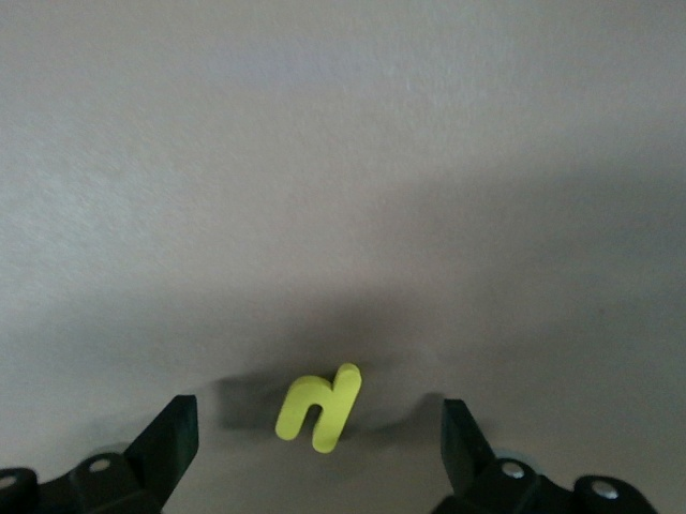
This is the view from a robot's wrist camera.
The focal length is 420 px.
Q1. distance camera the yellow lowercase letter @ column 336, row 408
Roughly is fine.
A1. 15 centimeters

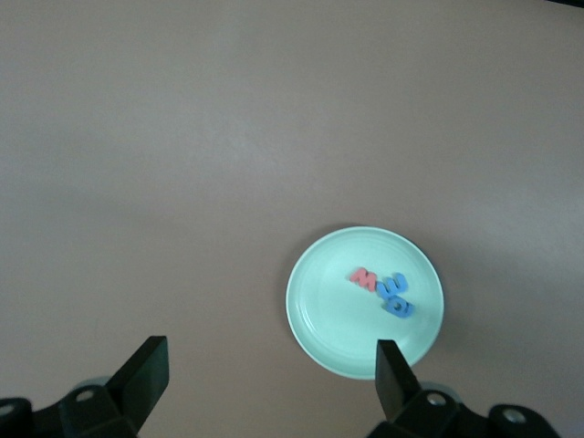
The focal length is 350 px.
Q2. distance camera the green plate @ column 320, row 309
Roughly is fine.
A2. 48 centimeters

